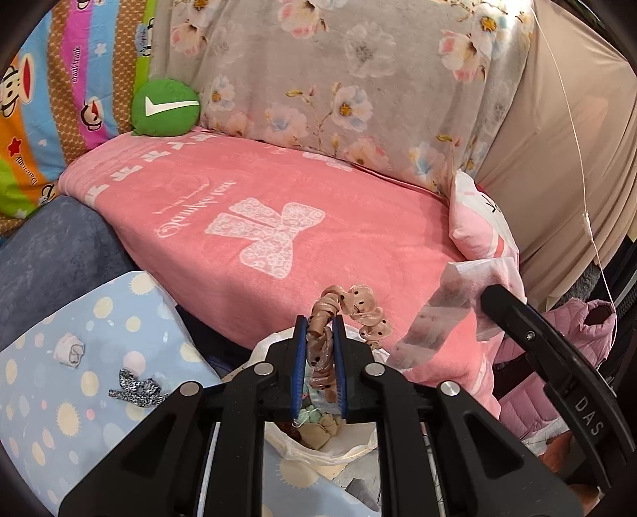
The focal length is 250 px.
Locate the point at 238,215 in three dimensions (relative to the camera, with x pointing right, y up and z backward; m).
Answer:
(-0.192, 0.101, -0.558)

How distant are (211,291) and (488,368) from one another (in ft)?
2.341

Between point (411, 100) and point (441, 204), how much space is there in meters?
0.417

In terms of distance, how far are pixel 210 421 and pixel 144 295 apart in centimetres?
45.3

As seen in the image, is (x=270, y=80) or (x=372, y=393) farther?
(x=270, y=80)

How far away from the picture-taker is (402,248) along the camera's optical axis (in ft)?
1.992

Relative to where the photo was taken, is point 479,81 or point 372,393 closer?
point 372,393

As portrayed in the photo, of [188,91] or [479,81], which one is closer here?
[479,81]

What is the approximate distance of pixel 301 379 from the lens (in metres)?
0.079

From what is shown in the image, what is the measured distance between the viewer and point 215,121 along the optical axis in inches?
36.84

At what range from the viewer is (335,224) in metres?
0.619

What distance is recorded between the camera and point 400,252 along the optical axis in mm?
596

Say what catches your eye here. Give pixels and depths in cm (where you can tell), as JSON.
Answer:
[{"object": "pink blanket", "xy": [278, 207], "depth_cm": 61.9}, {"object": "crumpled white wad", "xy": [69, 350]}, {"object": "black-and-white patterned scrap", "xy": [137, 390], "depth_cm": 24.9}, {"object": "blue dotted cloth", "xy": [59, 409]}, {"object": "green round cushion", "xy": [165, 107], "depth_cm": 78.3}, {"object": "tissue", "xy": [445, 313], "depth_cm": 13.7}]

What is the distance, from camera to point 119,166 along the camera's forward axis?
607 millimetres

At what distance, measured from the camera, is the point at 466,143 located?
683 millimetres

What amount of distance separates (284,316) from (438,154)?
78.3 cm

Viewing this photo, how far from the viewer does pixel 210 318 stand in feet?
1.739

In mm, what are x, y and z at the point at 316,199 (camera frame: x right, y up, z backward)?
(-8, 169, -688)
